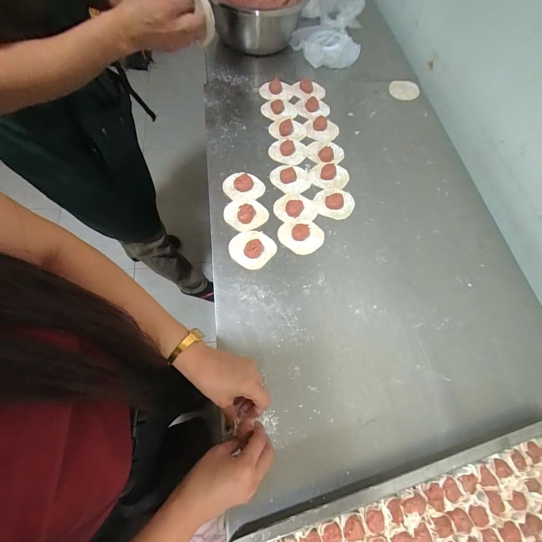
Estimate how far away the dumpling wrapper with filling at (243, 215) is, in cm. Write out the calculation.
Edges: (223, 215), (269, 215)
Actual size ~ 9.3 cm
Size in pixels = 269 - 223 = 46 px
Focal length ~ 280 px
Depth = focal length * actual size / size in pixels = 280 * 9.3 / 46 = 56.6 cm
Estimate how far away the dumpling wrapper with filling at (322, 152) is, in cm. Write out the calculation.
Edges: (306, 152), (344, 153)
Actual size ~ 8.7 cm
Size in pixels = sqrt((344 - 306)**2 + (153 - 152)**2) = 38 px
Depth = focal length * actual size / size in pixels = 280 * 8.7 / 38 = 64.1 cm
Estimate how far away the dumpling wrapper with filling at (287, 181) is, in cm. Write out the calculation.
Edges: (269, 179), (310, 179)
Actual size ~ 8.9 cm
Size in pixels = 310 - 269 = 41 px
Depth = focal length * actual size / size in pixels = 280 * 8.9 / 41 = 60.8 cm
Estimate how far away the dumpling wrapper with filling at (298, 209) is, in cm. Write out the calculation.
Edges: (273, 210), (317, 208)
Actual size ~ 9.0 cm
Size in pixels = sqrt((317 - 273)**2 + (210 - 208)**2) = 44 px
Depth = focal length * actual size / size in pixels = 280 * 9.0 / 44 = 57.3 cm
